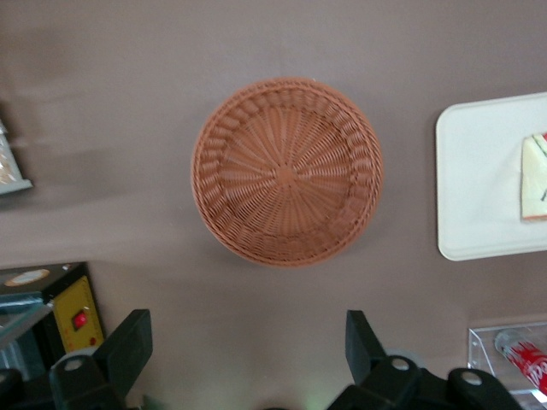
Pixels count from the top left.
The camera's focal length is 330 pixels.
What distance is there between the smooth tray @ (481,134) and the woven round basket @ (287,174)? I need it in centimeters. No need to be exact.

32 centimeters or so.

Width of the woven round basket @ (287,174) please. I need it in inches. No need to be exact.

Probably around 11 inches.

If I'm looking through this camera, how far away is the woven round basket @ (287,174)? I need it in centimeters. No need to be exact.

Roughly 55 centimeters from the viewpoint.

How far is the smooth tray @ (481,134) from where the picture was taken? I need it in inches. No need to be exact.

21 inches.

